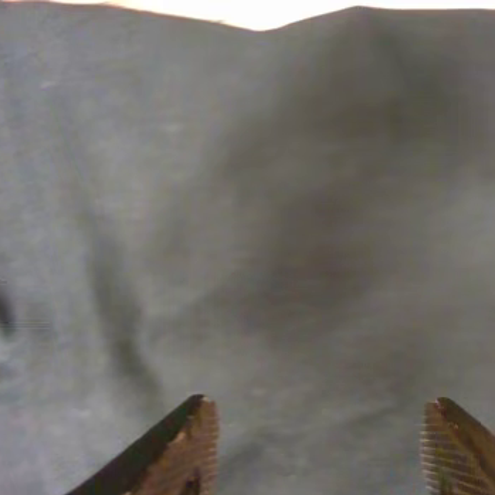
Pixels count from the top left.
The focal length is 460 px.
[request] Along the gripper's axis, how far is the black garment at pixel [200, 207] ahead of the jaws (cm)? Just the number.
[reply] 10.2
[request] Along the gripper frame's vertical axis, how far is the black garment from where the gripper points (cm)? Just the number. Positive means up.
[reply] 1.1
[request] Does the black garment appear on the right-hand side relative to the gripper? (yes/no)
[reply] No
